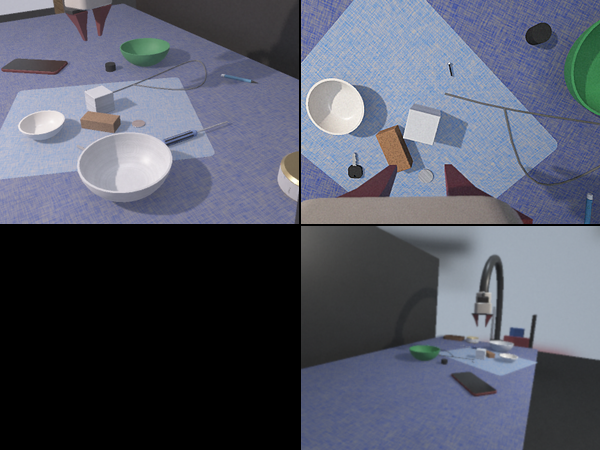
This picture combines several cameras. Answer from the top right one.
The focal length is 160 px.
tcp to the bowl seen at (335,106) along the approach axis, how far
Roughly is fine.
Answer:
Approx. 0.14 m.
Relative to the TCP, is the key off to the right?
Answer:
No.
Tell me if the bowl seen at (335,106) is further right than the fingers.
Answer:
No.
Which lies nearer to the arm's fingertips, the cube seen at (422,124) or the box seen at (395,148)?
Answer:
The cube.
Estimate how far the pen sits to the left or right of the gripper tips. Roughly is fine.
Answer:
0.27 m right.
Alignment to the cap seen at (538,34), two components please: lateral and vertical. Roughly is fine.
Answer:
0.15 m right, then 0.12 m up.
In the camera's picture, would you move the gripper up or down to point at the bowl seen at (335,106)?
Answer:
Up.
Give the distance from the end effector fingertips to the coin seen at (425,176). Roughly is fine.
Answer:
Approx. 0.18 m.
